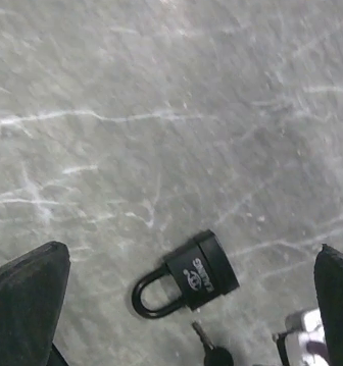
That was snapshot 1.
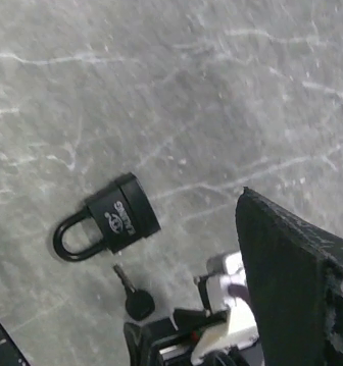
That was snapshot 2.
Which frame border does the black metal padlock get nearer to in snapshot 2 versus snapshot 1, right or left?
left
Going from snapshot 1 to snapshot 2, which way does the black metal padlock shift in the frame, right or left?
left
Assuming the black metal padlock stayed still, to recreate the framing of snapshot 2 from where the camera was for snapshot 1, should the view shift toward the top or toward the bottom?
toward the bottom
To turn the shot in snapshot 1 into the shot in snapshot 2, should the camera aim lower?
yes
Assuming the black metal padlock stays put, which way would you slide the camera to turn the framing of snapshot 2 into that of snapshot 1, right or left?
left
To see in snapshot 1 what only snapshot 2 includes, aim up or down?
down
